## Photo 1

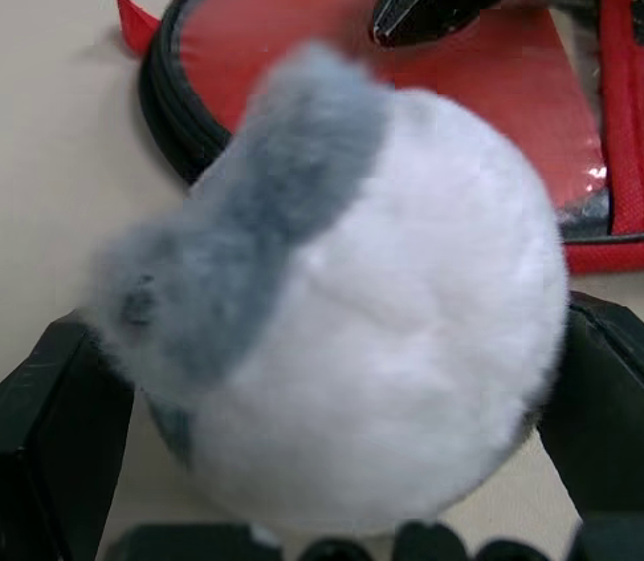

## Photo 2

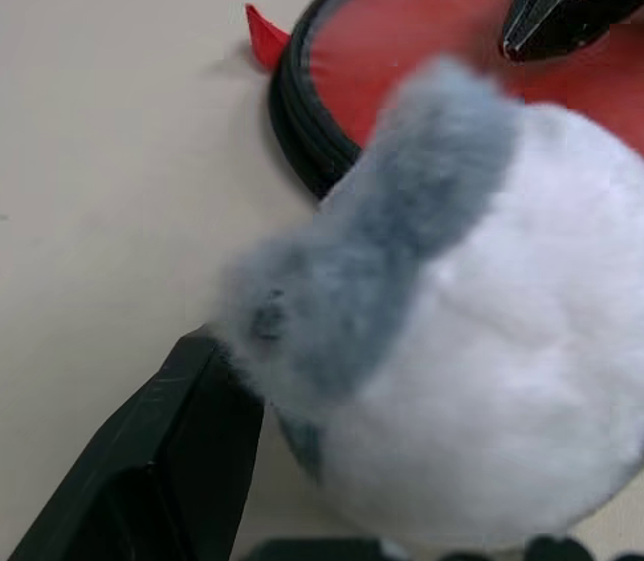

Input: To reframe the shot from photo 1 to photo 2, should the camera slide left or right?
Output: left
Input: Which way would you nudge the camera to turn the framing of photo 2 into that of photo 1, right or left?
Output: right
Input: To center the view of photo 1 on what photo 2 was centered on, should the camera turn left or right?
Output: left
